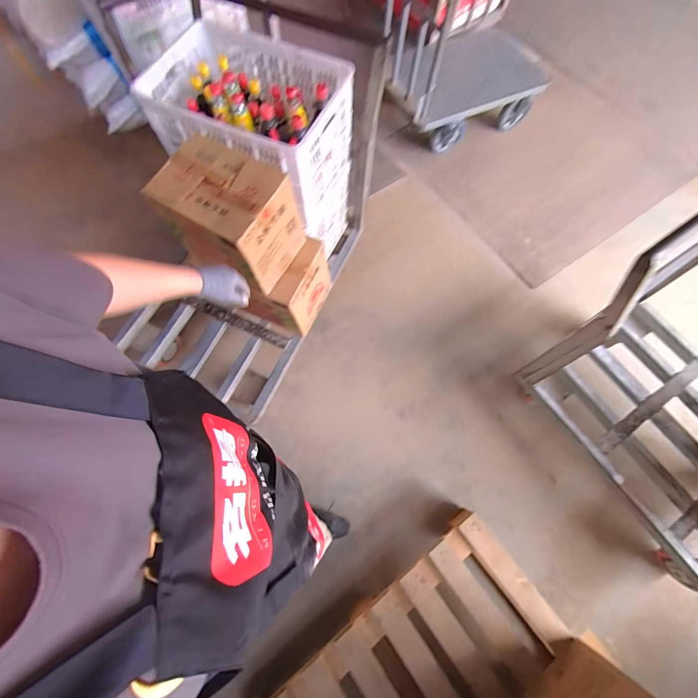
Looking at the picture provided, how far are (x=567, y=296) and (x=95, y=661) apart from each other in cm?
185.7

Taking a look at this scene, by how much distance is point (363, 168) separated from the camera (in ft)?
3.694

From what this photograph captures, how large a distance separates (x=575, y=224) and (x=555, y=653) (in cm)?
186.5

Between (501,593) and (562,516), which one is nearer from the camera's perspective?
(501,593)

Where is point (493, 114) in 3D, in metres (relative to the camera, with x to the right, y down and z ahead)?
(0.797, -1.295, 1.803)

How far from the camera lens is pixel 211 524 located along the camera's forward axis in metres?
0.278

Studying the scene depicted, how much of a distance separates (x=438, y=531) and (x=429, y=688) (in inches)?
16.58

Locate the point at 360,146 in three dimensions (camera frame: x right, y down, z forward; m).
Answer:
(0.037, -0.675, 1.089)

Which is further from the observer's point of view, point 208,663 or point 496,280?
point 496,280

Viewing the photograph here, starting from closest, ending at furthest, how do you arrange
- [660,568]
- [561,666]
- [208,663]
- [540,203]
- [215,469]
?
1. [208,663]
2. [215,469]
3. [561,666]
4. [660,568]
5. [540,203]

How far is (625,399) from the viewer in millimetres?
1249

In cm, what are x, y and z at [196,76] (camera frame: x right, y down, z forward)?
(-46.2, -82.3, 98.7)

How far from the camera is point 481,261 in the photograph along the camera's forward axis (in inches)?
62.27

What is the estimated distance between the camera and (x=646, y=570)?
3.844ft

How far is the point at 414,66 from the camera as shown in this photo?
170.8 centimetres

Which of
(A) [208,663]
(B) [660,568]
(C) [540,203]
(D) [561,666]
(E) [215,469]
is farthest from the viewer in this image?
(C) [540,203]

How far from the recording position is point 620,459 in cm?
121.2

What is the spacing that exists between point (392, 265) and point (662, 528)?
1.354 m

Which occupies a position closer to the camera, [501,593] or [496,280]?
[501,593]

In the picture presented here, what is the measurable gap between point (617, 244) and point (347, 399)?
1609 millimetres

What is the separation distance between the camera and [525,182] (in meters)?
1.761

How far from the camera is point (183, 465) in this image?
0.872 ft

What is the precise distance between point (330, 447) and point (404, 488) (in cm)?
32.8
